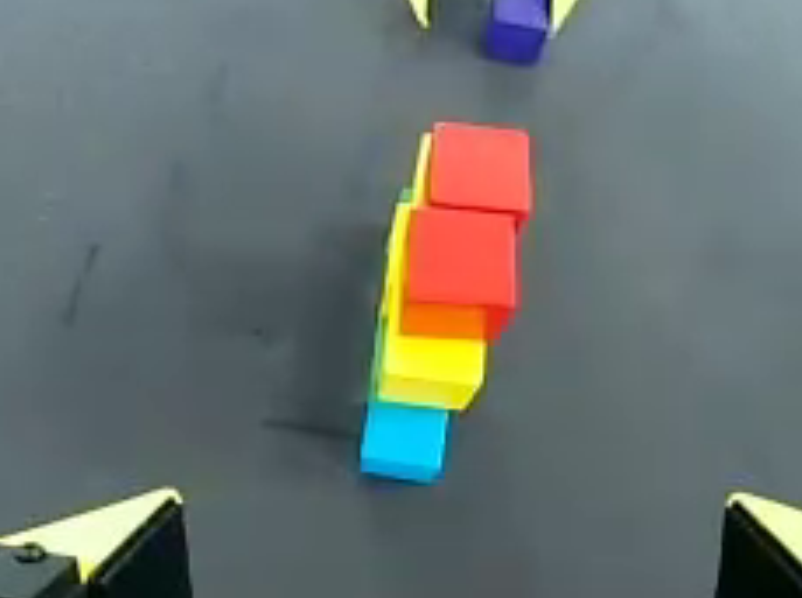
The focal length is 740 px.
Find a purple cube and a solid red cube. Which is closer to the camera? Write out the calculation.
Purple cube: pixel (523, 8), depth ≈ 39.5 cm
Solid red cube: pixel (481, 166), depth ≈ 23.0 cm
Depths: 23.0 < 39.5
Closer: solid red cube
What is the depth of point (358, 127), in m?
0.371
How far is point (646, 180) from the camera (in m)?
0.385
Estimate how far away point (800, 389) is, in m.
0.339
